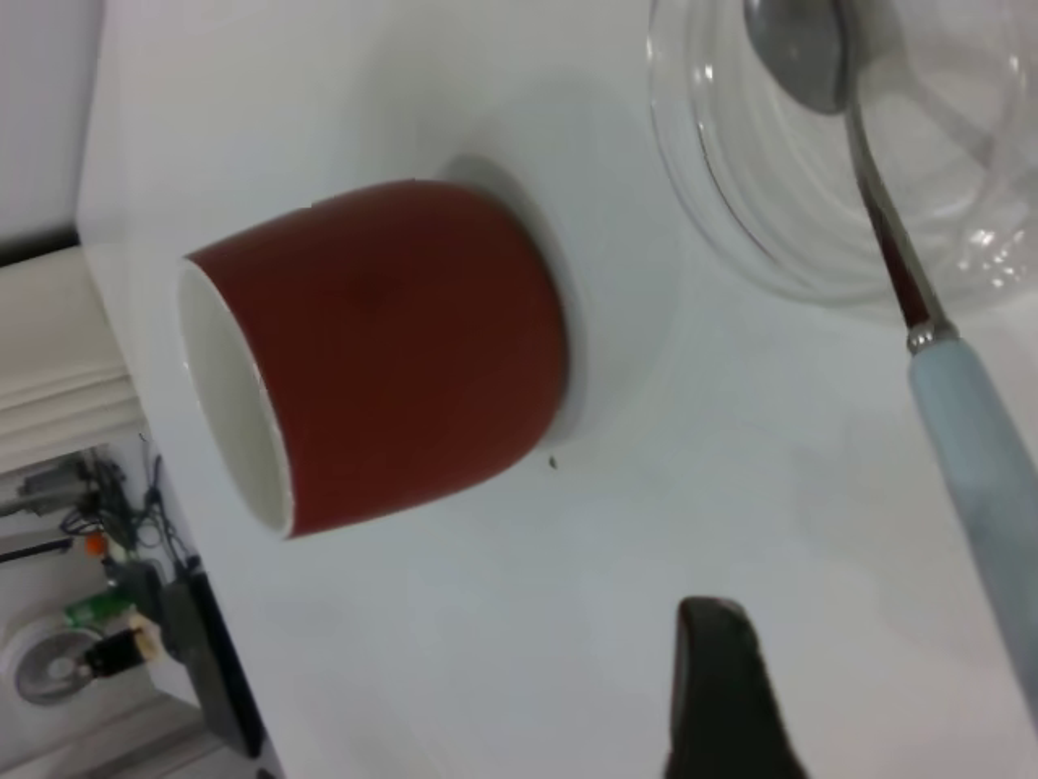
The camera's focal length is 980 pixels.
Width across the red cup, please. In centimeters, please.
11.1
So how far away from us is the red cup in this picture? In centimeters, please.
24.6
